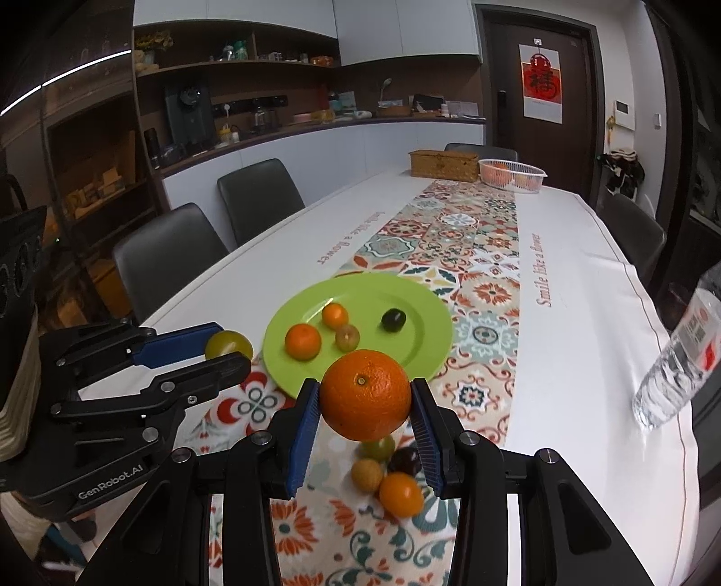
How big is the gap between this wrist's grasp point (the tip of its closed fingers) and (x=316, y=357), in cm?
18.1

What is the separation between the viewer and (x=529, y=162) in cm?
171.4

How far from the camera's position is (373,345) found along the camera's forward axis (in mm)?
306

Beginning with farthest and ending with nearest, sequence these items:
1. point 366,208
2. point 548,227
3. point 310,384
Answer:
point 366,208
point 548,227
point 310,384

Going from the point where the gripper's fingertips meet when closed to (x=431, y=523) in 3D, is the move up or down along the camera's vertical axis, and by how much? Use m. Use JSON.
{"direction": "down", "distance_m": 0.124}

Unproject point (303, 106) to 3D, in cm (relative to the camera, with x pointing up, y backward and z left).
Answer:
(156.5, -167.3, 47.1)

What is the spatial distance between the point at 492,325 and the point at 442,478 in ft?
0.95

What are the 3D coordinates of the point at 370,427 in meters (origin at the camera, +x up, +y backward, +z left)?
(-0.044, -0.098, -0.002)

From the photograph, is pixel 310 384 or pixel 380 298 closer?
pixel 310 384

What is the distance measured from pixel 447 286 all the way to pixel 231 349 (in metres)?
0.32

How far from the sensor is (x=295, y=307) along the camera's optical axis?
0.36 metres

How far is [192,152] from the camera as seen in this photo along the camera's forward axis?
1.04 metres

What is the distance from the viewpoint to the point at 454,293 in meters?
0.37

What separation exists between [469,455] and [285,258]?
1.651ft

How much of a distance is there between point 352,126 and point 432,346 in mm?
1872

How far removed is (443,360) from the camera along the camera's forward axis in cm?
25.8

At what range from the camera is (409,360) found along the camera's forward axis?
277 mm

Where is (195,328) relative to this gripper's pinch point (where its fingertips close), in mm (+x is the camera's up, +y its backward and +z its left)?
(26, -11, 100)

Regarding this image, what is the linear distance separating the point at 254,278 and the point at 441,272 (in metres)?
0.32

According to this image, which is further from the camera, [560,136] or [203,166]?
[560,136]

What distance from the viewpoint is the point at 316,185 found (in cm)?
145.9

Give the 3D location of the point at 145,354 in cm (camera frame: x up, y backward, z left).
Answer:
(-2.4, -11.8, 12.2)

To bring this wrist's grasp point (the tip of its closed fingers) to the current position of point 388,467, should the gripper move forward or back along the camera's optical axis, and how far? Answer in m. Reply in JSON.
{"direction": "forward", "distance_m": 0.065}

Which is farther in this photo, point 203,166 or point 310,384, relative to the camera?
point 203,166

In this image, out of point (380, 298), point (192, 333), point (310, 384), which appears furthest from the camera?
point (380, 298)

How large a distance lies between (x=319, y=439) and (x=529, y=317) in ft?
0.96

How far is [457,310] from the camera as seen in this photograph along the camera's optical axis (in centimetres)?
34.5
